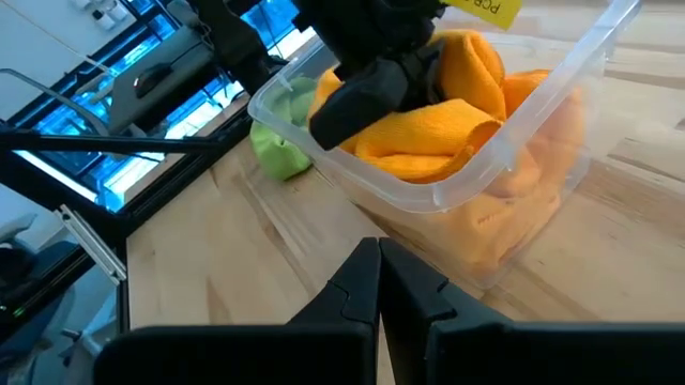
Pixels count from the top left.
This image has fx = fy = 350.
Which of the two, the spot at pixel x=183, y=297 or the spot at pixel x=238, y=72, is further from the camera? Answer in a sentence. Comparing the spot at pixel x=238, y=72 and the spot at pixel x=183, y=297, the more distant object is the spot at pixel x=238, y=72.
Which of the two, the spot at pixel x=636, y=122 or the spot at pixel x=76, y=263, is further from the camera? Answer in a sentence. Comparing the spot at pixel x=76, y=263 and the spot at pixel x=636, y=122, the more distant object is the spot at pixel x=76, y=263.
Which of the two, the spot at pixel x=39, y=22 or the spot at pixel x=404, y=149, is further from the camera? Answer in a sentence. Comparing the spot at pixel x=404, y=149 and the spot at pixel x=39, y=22, the more distant object is the spot at pixel x=39, y=22.
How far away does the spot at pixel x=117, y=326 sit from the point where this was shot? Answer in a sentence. The camera is separated from the spot at pixel x=117, y=326 by 46.1 centimeters.
